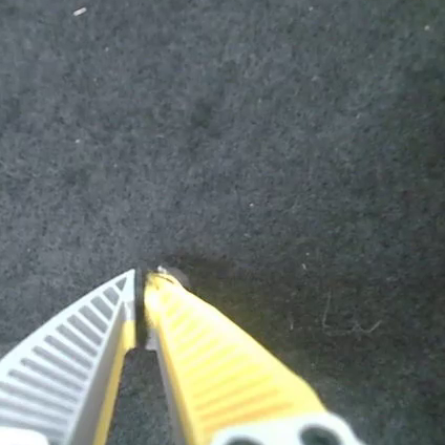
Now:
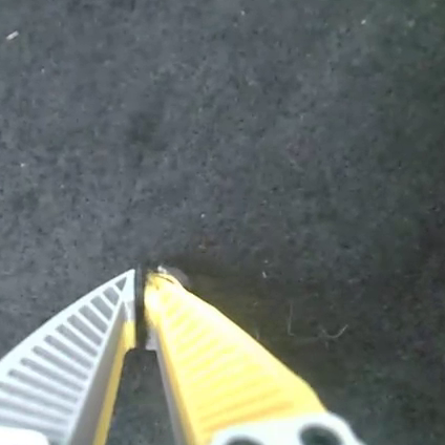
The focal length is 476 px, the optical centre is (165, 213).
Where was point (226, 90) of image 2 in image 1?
[286, 84]
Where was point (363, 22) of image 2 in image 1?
[427, 28]
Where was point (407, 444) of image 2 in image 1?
[426, 438]
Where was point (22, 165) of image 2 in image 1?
[77, 141]
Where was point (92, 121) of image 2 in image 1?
[152, 103]
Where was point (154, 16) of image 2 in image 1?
[223, 4]
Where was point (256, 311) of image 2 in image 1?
[294, 301]
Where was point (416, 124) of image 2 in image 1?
out of view
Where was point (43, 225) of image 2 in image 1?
[93, 201]
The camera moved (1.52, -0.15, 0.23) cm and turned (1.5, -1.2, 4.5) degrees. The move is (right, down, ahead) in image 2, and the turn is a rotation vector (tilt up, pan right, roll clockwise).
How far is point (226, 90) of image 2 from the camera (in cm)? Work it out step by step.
In image 1: (286, 84)
Lens distortion: small
Without the rotation = (286, 84) rotated by (-1.5, 1.2, -4.5) degrees = (286, 87)
Shift in x = 286 − 226 = 60 px
Pixels from centre = 286 − 165 = 121 px
Depth = (focal length × move right − pixels from centre × move ahead) ÷ shift = (476 × 1.52 − 121 × 0.23) ÷ 60 = (723.52 − 27.83) ÷ 60 = 695.69 ÷ 60 = 11.6 cm
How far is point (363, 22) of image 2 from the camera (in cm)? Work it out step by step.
In image 1: (427, 28)
Lens distortion: small
Without the rotation = (427, 28) rotated by (-1.5, 1.2, -4.5) degrees = (422, 20)
Shift in x = 422 − 363 = 59 px
Pixels from centre = 422 − 165 = 257 px
Depth = (focal length × move right − pixels from centre × move ahead) ÷ shift = (476 × 1.52 − 257 × 0.23) ÷ 59 = (723.52 − 59.11) ÷ 59 = 664.41 ÷ 59 = 11.3 cm
